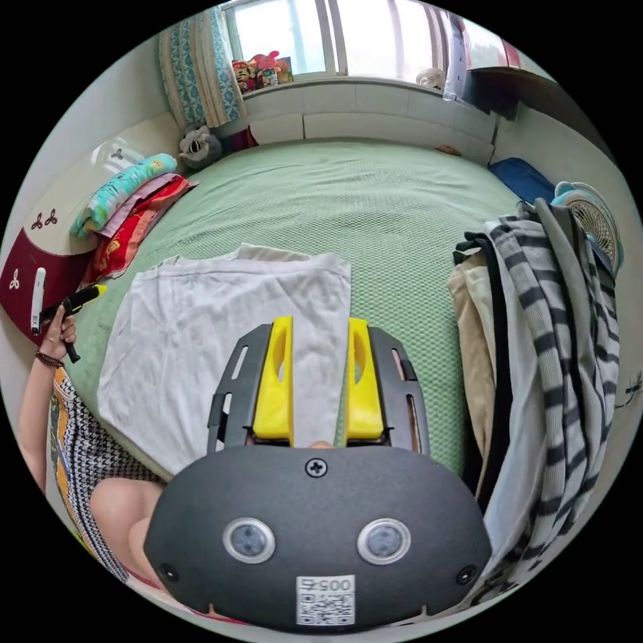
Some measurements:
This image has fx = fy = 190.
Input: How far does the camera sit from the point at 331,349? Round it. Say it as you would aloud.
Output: Twenty-three centimetres
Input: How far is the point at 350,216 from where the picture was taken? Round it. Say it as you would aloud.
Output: Thirty-four centimetres
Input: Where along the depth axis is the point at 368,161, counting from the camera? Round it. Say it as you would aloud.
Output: Fifty-six centimetres
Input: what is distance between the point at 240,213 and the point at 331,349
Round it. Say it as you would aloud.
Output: Forty-two centimetres
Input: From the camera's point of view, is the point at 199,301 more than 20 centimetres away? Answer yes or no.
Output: Yes
